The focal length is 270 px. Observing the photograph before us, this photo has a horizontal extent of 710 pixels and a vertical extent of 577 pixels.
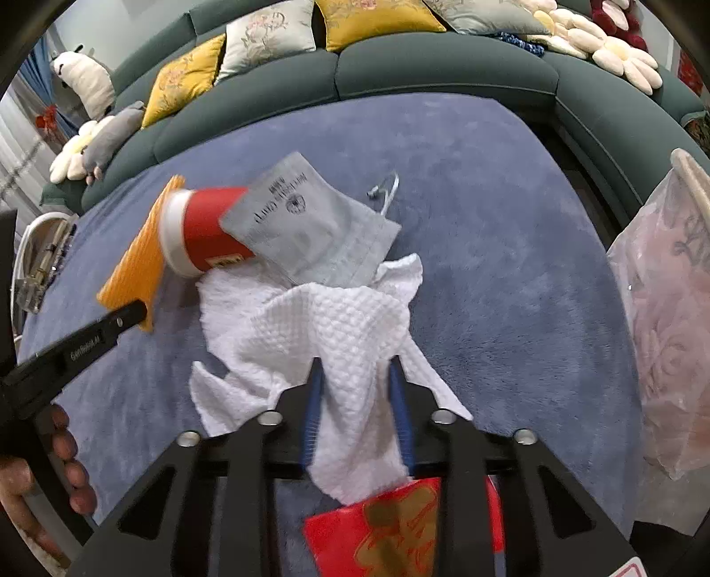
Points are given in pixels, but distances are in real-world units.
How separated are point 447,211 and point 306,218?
0.330 feet

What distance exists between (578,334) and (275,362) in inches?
6.98

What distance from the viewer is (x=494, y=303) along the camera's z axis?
0.148 meters

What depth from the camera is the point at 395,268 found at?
0.157 meters

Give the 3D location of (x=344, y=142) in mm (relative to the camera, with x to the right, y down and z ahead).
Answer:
(-13, -161, 252)

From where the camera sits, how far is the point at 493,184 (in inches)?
7.47

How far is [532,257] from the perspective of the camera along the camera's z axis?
15.6cm

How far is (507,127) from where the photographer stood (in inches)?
8.93

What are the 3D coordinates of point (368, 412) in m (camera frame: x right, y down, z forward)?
(0.004, 0.047, 0.107)

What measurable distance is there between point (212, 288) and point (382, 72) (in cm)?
74.2

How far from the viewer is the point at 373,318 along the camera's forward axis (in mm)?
116

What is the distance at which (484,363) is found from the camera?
0.135 metres

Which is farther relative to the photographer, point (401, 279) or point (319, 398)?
point (401, 279)

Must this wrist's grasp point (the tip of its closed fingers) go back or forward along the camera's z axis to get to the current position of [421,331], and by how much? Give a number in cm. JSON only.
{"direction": "forward", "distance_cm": 2.1}

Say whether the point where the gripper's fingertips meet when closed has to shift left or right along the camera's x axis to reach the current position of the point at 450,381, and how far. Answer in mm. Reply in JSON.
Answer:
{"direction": "right", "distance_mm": 48}

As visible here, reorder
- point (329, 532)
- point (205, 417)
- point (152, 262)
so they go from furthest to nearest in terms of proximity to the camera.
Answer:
point (152, 262)
point (205, 417)
point (329, 532)

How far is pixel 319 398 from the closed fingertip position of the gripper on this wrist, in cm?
3.6

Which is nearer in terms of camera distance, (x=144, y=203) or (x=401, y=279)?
(x=401, y=279)

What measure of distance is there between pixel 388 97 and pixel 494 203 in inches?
9.16

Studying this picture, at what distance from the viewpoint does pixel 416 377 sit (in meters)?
0.120

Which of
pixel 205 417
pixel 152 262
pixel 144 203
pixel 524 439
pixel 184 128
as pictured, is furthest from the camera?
pixel 184 128

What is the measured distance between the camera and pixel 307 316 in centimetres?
12.0

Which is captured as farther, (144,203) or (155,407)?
(144,203)

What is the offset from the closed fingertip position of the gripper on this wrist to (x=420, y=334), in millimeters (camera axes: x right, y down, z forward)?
(34, -16, 20)

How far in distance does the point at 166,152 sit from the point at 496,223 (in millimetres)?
1050

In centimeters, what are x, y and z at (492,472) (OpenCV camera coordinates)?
(4.1, 5.3, 6.4)

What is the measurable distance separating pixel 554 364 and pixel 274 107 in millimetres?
862
